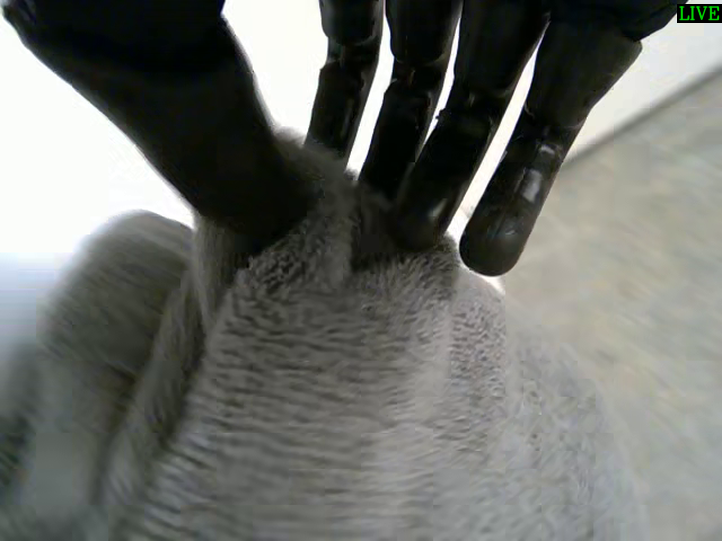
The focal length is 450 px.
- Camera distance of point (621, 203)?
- About 71.4 cm from the camera.
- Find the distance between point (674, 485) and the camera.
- About 52.3 cm.
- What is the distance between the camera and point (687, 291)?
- 60.0 cm, roughly.
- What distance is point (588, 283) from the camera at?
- The camera is 69.3 cm from point (588, 283).
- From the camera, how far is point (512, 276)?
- Approximately 78.4 cm.
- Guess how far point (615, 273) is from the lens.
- The depth is 67.3 cm.
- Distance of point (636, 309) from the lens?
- 63.1 cm from the camera.
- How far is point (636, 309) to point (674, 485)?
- I get 22.7 cm.
